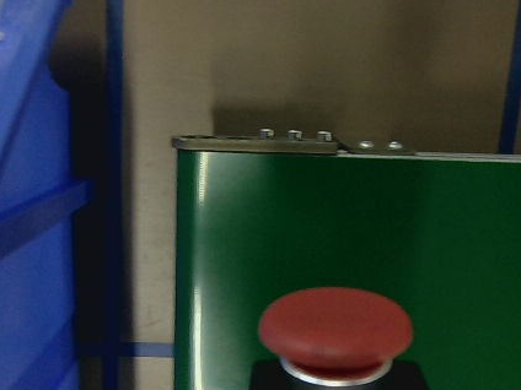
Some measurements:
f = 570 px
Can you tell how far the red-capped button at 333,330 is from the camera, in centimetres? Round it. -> The camera is 15 cm from the red-capped button at 333,330.
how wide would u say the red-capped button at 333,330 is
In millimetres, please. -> About 41 mm.
